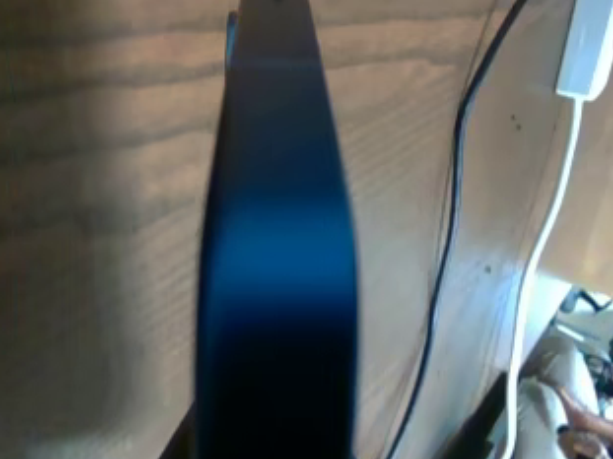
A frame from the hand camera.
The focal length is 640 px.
Seen from the camera, the spot at 503,255 lies at a depth of 500 millimetres.
The camera depth at the spot at 456,101 is 310 millimetres.
The camera is separated from the spot at 91,387 by 158 millimetres.
When the spot at 127,144 and the spot at 397,60 are compared by camera distance, the farther is the spot at 397,60.
The estimated distance from the spot at 91,387 to the spot at 397,60 is 160 millimetres.
The spot at 28,343 sits 137 millimetres from the camera.
